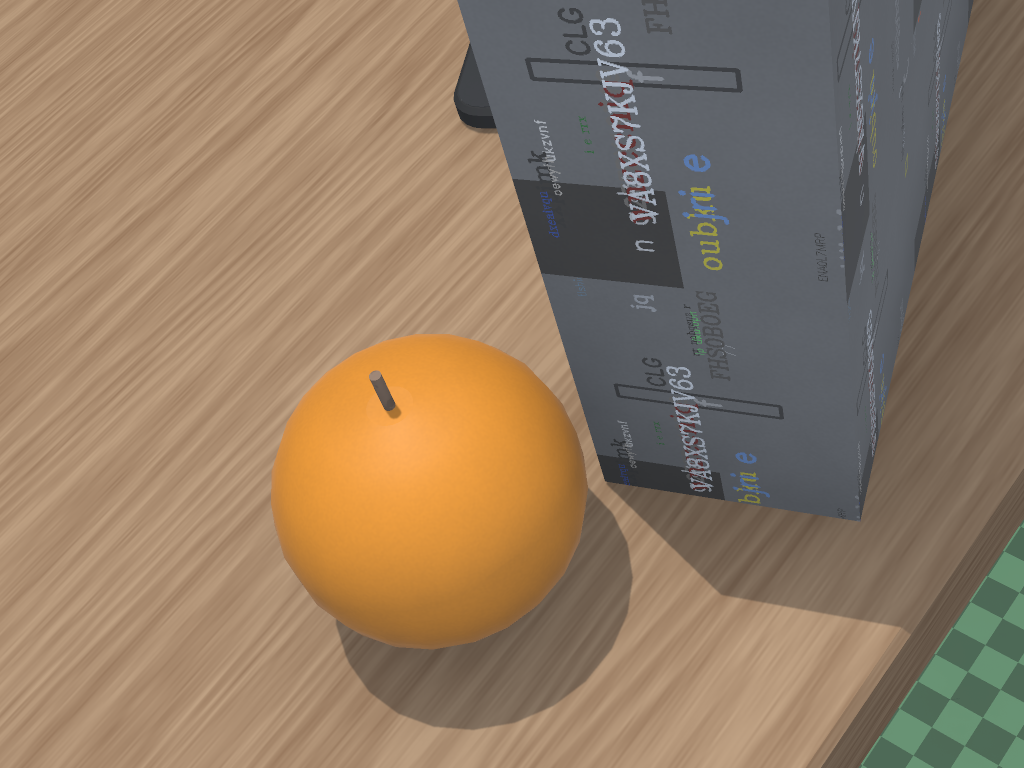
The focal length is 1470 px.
The distance from the camera to point x=707, y=450 is 0.323 m.
In this image, the depth of point x=779, y=281 is roughly 0.268 m.
Between point x=260, y=510 and point x=453, y=461, the lens is nearest to point x=453, y=461.
